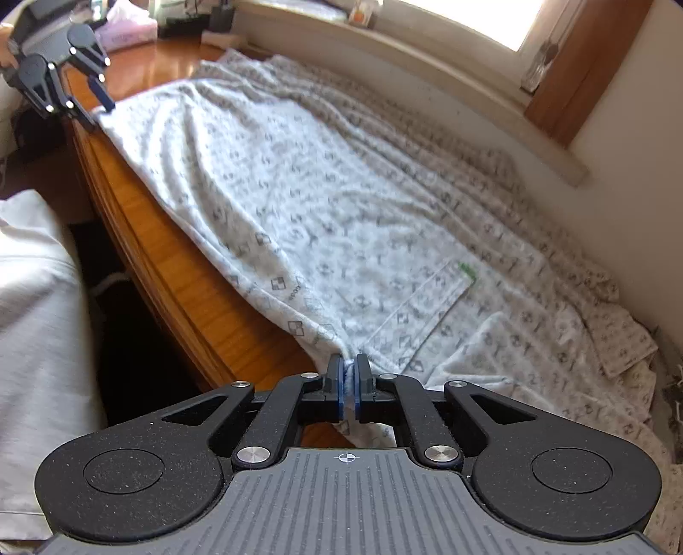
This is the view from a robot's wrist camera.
- Point <375, 120> and point <303, 264>: which is further from the camera?
- Point <375, 120>.
- How far does the camera sit from point <570, 391>? Round it.
- 23 centimeters.
- what depth is point <234, 89> at
Round it.
- 35 centimeters.
